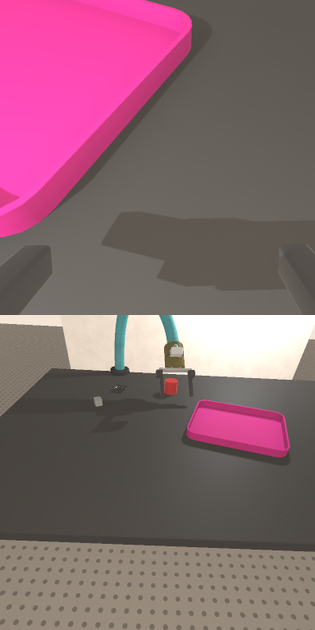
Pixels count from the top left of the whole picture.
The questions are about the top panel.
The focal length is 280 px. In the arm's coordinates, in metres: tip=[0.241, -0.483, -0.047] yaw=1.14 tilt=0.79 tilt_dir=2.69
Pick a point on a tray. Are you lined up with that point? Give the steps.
Tray: pixel (33, 87)
Going straight down, the gripper lands at: (167, 276)
Error right in the picture ≈ -0.118 m
Error up in the picture ≈ 0.145 m
Picture right, in the arm's axes = (cos(yaw), sin(yaw)) = (cos(1.14), sin(1.14)) = (0.418, 0.909)
Picture up, in the arm's axes = (-sin(yaw), cos(yaw)) = (-0.909, 0.418)
Move = error right * picture right + error up * picture up = -0.118 * (0.418, 0.909) + 0.145 * (-0.909, 0.418) = (-0.181, -0.047) m
New position = tip + move = (0.241, -0.483) + (-0.181, -0.047) = (0.060, -0.530) m
Distance to move = sqrt((-0.181)^2 + (-0.047)^2) = 0.187 m
Lined up (within 0.02 m)? 0.187 >= 0.02, so no
